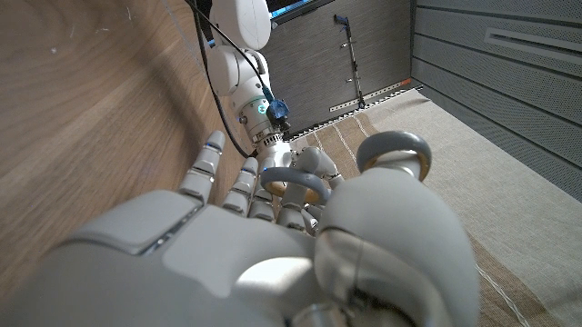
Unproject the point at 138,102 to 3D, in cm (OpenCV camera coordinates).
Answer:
(-19.7, -8.0, 25.6)

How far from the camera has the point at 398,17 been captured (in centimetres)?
179.1

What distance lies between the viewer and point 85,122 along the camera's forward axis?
0.180 metres

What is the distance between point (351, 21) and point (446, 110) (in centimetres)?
111.5

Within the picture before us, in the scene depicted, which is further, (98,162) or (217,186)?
(217,186)

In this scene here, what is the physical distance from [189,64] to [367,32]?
185.6 cm

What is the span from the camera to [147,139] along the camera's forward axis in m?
0.249

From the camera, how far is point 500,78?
129.9 cm

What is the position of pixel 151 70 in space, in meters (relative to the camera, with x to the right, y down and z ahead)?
(-0.217, -0.140, 0.307)

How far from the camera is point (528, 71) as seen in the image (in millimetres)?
1140

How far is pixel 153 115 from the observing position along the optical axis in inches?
10.80

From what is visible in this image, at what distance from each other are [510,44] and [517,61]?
10.3 centimetres

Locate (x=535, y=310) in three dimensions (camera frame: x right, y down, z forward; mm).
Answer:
(522, 281, 441)

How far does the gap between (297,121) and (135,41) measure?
6.204 ft

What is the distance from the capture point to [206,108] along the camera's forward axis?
1.565ft

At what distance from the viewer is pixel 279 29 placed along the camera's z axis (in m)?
1.674

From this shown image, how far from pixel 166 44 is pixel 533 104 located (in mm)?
1809

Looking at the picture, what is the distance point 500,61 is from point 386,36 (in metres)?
0.897

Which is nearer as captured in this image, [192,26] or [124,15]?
[124,15]

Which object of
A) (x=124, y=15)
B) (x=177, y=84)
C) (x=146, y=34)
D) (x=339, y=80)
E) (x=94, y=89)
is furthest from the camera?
(x=339, y=80)

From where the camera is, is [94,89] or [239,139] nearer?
[94,89]

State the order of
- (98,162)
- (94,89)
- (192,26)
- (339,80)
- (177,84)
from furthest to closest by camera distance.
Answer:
(339,80), (192,26), (177,84), (94,89), (98,162)

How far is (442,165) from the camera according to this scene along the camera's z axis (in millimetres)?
728
